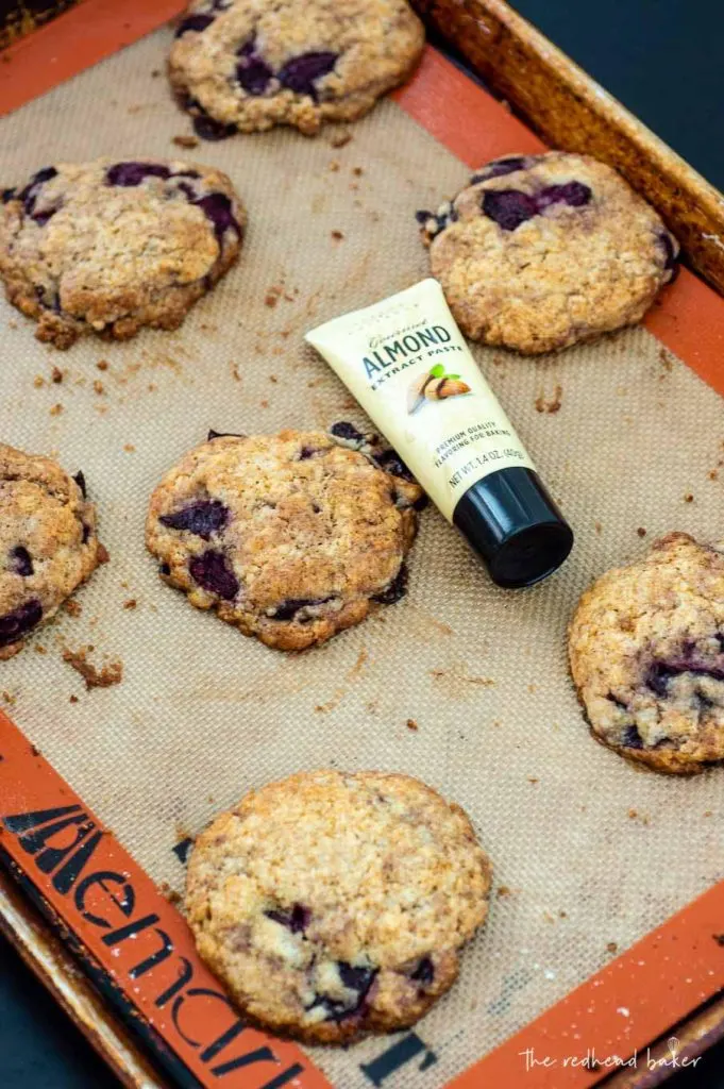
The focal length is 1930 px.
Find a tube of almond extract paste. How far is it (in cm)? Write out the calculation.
Pixel: (449, 429)
Opposite edges: (366, 307), (549, 573)
Apparent span = √((549 - 366)² + (573 - 307)²) = 323 px
True span ≈ 9.5 cm
Depth = focal length × true span / apparent span = 1930 × 9.5 / 323 = 56.8 cm
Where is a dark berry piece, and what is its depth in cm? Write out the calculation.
Pixel: (198, 517)
Opposite edges: (161, 522), (228, 514)
Apparent span = √((228 - 161)² + (522 - 514)²) = 67 px
True span ≈ 2.0 cm
Depth = focal length × true span / apparent span = 1930 × 2.0 / 67 = 57.6 cm
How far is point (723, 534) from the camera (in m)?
0.584
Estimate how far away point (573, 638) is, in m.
0.569
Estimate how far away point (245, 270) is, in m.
0.621
